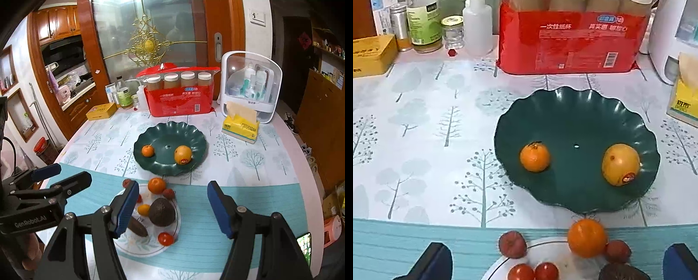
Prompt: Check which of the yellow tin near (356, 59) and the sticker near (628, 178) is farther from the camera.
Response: In terms of distance to the camera, between the yellow tin near (356, 59) and the sticker near (628, 178) the larger belongs to the yellow tin.

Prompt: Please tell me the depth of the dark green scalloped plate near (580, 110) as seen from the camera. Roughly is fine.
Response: The distance from the camera to the dark green scalloped plate near (580, 110) is 49 cm.

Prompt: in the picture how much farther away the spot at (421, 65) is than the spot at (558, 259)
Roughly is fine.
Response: The depth gap between the spot at (558, 259) and the farther spot at (421, 65) is 28 cm.

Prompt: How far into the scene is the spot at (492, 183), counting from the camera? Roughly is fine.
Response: The image puts the spot at (492, 183) at a depth of 39 cm.

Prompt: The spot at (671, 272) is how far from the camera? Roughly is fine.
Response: The camera is separated from the spot at (671, 272) by 9 cm.

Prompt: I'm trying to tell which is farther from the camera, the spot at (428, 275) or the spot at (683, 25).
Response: Between the spot at (428, 275) and the spot at (683, 25), the more distant from the lens is the spot at (683, 25).

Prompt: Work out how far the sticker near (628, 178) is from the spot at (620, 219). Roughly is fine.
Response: Going straight from the sticker near (628, 178) to the spot at (620, 219) covers 5 cm.

